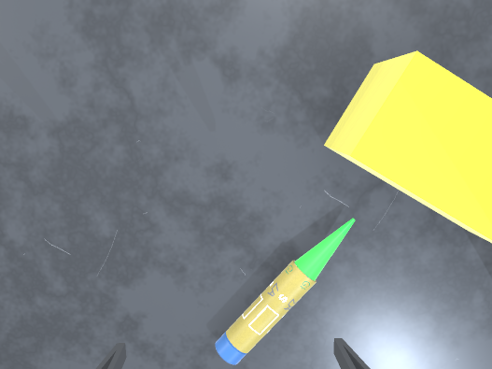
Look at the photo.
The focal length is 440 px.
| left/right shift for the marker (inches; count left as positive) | -1.1 |
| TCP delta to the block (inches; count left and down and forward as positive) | (-3.4, -2.7, 1.6) |
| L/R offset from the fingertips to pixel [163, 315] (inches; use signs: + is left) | 1.5 |
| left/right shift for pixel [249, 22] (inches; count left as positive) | -0.4 |
